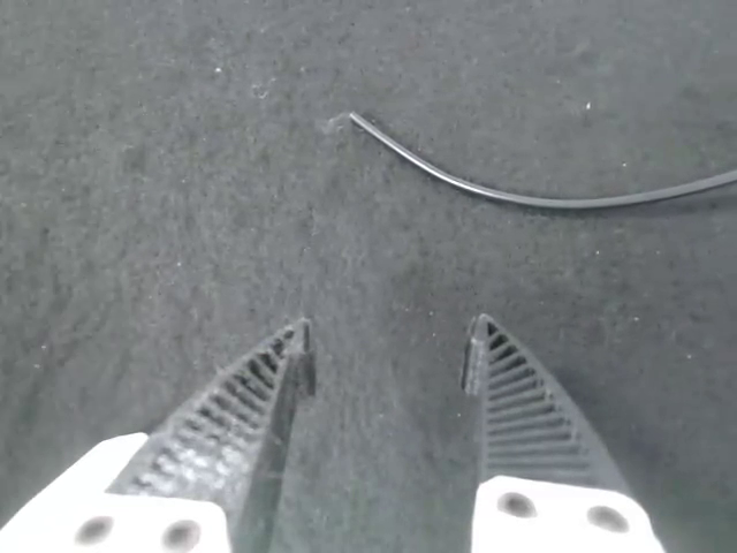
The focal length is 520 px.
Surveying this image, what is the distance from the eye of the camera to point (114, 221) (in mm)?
183

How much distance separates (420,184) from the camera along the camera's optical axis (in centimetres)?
16.6

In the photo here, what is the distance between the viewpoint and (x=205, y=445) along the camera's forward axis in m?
0.089

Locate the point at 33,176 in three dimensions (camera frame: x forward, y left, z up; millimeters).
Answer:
(192, 120, 34)

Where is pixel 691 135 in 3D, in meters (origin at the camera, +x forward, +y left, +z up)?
(0.154, -0.097, 0.039)

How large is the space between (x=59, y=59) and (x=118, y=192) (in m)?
0.063

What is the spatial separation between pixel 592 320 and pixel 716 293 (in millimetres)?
34

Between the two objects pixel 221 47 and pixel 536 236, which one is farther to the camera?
pixel 221 47

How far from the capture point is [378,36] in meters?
0.178

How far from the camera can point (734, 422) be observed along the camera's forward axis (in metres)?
0.138

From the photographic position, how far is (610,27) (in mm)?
164

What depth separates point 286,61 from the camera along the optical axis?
0.600 feet

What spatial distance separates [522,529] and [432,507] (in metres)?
0.078

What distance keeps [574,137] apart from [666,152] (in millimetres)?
26

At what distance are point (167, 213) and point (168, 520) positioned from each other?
12.6cm

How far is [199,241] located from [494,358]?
0.106m

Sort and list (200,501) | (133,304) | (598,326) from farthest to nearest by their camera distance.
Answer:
1. (133,304)
2. (598,326)
3. (200,501)

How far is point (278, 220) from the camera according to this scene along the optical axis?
17.2cm

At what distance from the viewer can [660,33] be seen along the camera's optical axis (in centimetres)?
16.1

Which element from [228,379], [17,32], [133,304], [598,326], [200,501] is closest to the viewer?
[200,501]

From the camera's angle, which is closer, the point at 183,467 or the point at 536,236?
the point at 183,467

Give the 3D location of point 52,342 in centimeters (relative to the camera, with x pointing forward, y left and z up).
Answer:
(17.8, 10.5, -2.5)

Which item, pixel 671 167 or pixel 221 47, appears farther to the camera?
pixel 221 47
